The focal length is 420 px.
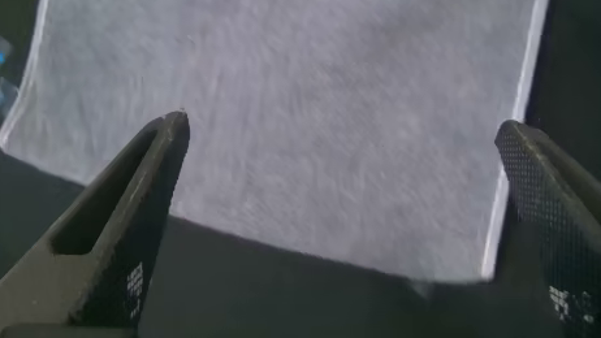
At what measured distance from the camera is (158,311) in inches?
11.36

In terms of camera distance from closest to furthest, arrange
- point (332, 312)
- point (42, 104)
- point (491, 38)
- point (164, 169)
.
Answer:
point (164, 169)
point (491, 38)
point (332, 312)
point (42, 104)

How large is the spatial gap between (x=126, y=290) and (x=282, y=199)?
17.6 centimetres

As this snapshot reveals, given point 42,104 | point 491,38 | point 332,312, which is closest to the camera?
point 491,38

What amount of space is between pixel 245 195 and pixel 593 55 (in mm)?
211

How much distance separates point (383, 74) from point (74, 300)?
203 mm

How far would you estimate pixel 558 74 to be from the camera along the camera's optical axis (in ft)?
0.74

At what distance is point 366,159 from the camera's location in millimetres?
245

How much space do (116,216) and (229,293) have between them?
20.4 cm

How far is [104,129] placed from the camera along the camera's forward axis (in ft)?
0.94

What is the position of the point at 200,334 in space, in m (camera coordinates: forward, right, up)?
(0.282, -0.065, -0.108)

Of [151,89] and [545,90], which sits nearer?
[545,90]

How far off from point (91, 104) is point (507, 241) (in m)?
0.28

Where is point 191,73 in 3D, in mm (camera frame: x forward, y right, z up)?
(267, -69, 61)

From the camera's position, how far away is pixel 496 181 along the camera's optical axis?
22.9 centimetres

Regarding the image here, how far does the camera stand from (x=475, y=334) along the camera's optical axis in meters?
0.24

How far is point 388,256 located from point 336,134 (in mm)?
77

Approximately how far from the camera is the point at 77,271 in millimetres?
73

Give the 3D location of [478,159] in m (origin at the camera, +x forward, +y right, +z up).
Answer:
(0.230, 0.097, 0.005)

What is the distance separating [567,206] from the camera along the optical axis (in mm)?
91

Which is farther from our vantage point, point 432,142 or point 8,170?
point 8,170

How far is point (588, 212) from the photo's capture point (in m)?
0.09

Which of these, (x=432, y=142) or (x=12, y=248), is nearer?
(x=432, y=142)
